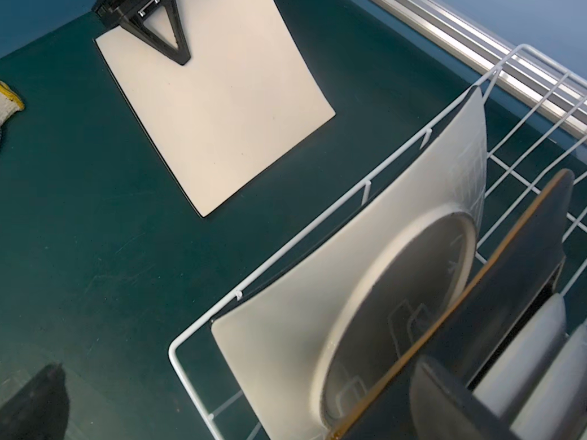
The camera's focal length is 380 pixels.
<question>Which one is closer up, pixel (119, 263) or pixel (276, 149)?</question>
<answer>Pixel (119, 263) sits closer.</answer>
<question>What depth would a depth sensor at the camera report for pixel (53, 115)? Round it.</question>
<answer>45 cm, roughly.</answer>
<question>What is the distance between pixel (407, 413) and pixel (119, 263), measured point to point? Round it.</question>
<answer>They're about 31 cm apart.</answer>
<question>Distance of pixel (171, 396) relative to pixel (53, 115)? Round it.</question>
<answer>Around 36 cm, point to point.</answer>
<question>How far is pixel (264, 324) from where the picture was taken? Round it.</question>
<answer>Approximately 19 cm.</answer>
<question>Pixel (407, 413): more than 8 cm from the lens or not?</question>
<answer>Yep</answer>
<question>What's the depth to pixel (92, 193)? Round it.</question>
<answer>It's 42 cm away.</answer>
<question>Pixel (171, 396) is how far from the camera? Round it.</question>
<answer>Maybe 36 cm.</answer>
